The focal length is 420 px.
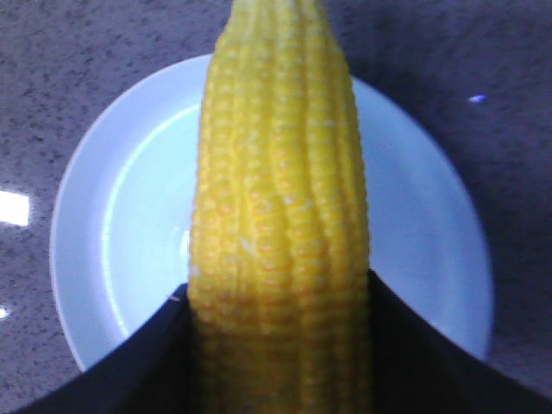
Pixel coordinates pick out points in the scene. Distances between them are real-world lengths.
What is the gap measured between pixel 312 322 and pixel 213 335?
0.022 m

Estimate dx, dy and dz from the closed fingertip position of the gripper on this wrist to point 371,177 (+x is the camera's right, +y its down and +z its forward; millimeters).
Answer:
(38, -40, 62)

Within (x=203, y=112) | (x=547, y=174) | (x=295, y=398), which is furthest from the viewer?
(x=547, y=174)

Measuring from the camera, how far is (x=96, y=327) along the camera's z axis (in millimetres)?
202

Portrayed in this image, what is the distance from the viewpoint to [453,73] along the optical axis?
0.578 feet

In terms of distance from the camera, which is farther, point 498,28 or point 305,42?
point 498,28

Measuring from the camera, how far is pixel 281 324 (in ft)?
0.289

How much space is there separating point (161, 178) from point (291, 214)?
125mm

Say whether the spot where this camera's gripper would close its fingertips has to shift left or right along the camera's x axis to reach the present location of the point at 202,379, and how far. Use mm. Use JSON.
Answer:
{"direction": "left", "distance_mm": 19}

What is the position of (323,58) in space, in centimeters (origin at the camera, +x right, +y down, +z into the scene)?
(1.2, -3.4, 10.4)

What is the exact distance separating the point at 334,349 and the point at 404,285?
0.097 metres

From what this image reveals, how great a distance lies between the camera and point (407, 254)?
177 mm

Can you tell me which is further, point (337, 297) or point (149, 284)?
point (149, 284)

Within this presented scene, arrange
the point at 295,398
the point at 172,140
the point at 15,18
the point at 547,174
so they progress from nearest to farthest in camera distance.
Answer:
the point at 295,398 < the point at 547,174 < the point at 172,140 < the point at 15,18

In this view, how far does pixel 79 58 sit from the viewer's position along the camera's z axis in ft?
0.700

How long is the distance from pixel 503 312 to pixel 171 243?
0.147m

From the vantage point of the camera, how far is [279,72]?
0.099 meters

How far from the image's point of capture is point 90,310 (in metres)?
0.202

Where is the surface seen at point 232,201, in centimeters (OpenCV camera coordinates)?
(-0.9, 0.1, 9.4)

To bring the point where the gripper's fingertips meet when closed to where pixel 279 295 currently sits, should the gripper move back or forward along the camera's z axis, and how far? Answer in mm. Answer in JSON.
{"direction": "back", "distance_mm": 28}

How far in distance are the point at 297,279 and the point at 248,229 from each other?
0.049 feet

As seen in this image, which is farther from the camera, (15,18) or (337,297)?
(15,18)

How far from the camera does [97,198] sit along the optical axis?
204 mm

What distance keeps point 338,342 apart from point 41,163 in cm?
19.2

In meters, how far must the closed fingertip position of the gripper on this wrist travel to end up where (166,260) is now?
0.103

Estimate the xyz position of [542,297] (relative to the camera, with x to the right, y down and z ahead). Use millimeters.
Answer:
(108, 40, 172)

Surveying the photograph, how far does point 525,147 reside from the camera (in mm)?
171
